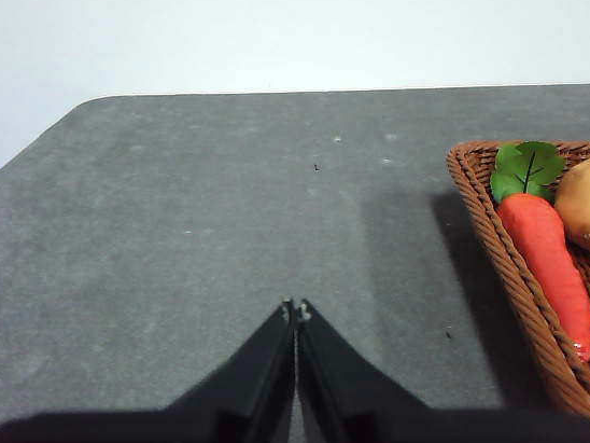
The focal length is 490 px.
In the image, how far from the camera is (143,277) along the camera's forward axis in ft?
1.140

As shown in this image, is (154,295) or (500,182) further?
(500,182)

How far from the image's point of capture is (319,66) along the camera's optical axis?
2.343 ft

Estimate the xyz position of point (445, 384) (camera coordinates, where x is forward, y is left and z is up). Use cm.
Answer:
(26.3, -8.0, -8.7)

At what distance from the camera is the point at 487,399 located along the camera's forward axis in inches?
10.02

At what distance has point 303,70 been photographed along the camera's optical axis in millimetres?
718

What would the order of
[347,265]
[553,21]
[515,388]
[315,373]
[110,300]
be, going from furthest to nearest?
[553,21] → [347,265] → [110,300] → [515,388] → [315,373]

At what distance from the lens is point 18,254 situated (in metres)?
0.377

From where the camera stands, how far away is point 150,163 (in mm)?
521

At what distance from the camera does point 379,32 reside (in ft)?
2.269

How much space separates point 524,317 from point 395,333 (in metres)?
0.090

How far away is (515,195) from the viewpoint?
1.125 ft

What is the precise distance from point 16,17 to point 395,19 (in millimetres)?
531

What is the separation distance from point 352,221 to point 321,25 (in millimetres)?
392

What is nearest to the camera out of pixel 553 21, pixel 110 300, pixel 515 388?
pixel 515 388

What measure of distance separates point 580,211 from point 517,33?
1.565 feet

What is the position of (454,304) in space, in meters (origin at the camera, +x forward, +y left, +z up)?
(0.317, -0.103, -0.054)

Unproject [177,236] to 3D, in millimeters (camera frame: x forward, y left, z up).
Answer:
(393, 95, -12)

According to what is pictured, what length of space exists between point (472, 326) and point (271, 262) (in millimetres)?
143

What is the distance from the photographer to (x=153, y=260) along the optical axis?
0.366 meters

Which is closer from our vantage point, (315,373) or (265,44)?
(315,373)

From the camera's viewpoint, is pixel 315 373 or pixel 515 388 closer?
pixel 315 373

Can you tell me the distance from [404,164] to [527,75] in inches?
14.17
